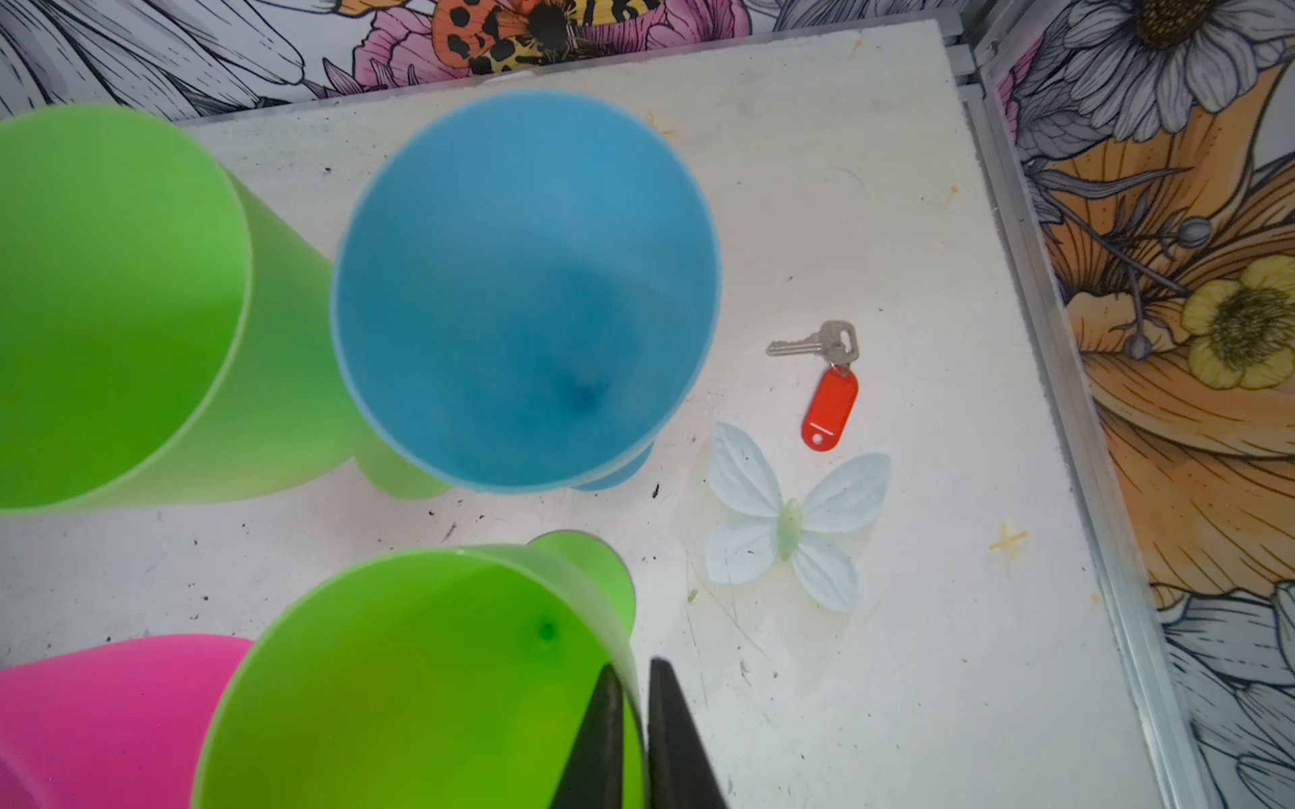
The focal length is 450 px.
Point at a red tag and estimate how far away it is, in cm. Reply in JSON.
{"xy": [838, 389], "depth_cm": 26.2}
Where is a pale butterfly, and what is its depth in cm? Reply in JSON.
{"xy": [780, 529], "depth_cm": 25.2}
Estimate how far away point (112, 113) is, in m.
0.100
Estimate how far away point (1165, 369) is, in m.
0.275
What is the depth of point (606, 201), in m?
0.127
